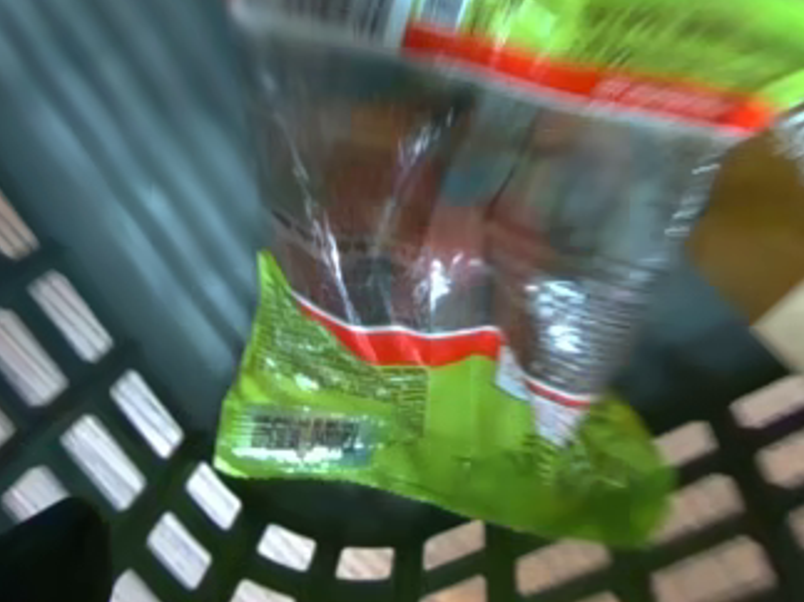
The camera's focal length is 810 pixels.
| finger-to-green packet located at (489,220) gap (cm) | 10 |
